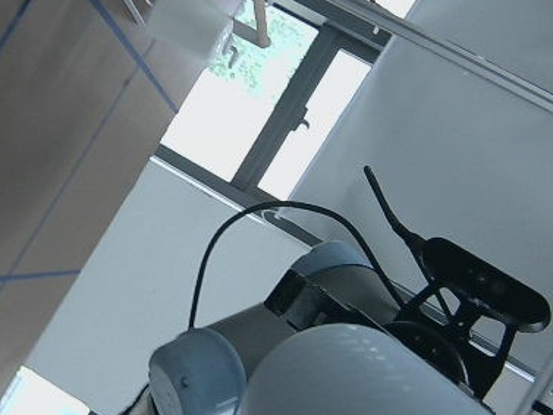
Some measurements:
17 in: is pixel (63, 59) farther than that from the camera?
yes

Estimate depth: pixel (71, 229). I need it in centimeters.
Estimated at 118.5 cm.

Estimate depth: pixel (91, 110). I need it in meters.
The camera is 0.965 m from pixel (91, 110).

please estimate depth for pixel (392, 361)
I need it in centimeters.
The camera is 18.4 cm from pixel (392, 361).

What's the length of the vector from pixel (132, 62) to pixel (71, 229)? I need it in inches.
Just about 13.5 in.

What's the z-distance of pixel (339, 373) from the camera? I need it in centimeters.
Depth: 17.9 cm.

